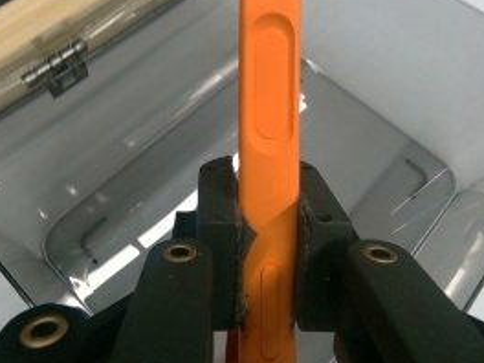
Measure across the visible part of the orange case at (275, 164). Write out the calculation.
True size ≈ 1.3 cm
Endpoints: (239, 164), (299, 165)
Apparent size = sqrt((299 - 239)^2 + (165 - 164)^2) = 60 px
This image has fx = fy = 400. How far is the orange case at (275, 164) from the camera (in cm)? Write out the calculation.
Depth = focal length * true size / apparent size = 400 * 1.3 / 60 = 8.7 cm
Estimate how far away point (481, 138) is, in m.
0.233
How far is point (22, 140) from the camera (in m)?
0.253
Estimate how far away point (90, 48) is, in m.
0.173
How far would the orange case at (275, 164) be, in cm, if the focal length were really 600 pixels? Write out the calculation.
Depth = focal length * true size / apparent size = 600 * 1.3 / 60 = 13.0 cm
